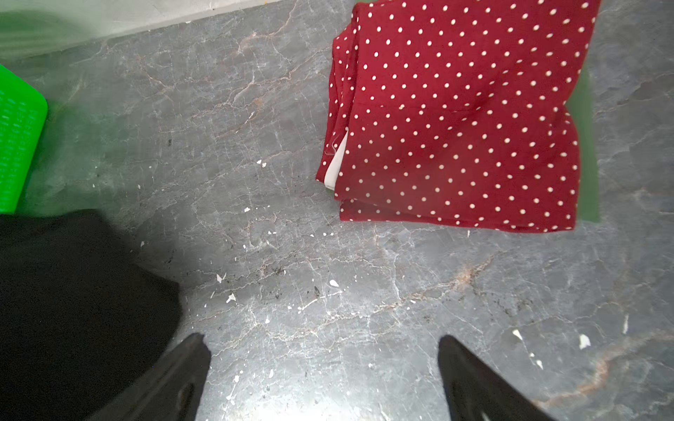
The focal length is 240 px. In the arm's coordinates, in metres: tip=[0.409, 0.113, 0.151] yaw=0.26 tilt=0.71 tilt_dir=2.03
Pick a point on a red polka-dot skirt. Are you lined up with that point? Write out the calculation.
Red polka-dot skirt: at (455, 120)
Spot straight below the gripper: (350, 301)
Error right in the picture ≈ 0.089 m
Error up in the picture ≈ 0.137 m
Picture right, in the arm's axes = (cos(yaw), sin(yaw)) = (cos(0.26), sin(0.26)) = (0.966, 0.257)
Picture up, in the arm's axes = (-sin(yaw), cos(yaw)) = (-0.257, 0.966)
Move = error right × picture right + error up × picture up = 0.089 × (0.966, 0.257) + 0.137 × (-0.257, 0.966) = (0.051, 0.155) m
Target = tip + move = (0.409, 0.113) + (0.051, 0.155) = (0.460, 0.268) m
Length of the move = √(0.051² + 0.155²) = 0.163 m
Lined up (within 0.02 m)? 0.163 ≥ 0.02, so no
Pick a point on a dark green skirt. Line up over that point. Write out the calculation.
Dark green skirt: at (587, 146)
Spot straight below the gripper: (350, 301)
Error right in the picture ≈ 0.217 m
Error up in the picture ≈ 0.132 m
Picture right, in the arm's axes = (cos(yaw), sin(yaw)) = (cos(0.26), sin(0.26)) = (0.966, 0.257)
Picture up, in the arm's axes = (-sin(yaw), cos(yaw)) = (-0.257, 0.966)
Move = error right × picture right + error up × picture up = 0.217 × (0.966, 0.257) + 0.132 × (-0.257, 0.966) = (0.176, 0.183) m
Target = tip + move = (0.409, 0.113) + (0.176, 0.183) = (0.585, 0.296) m
Length of the move = √(0.176² + 0.183²) = 0.254 m
Already lined up (within 0.02 m)? 0.254 ≥ 0.02, so no
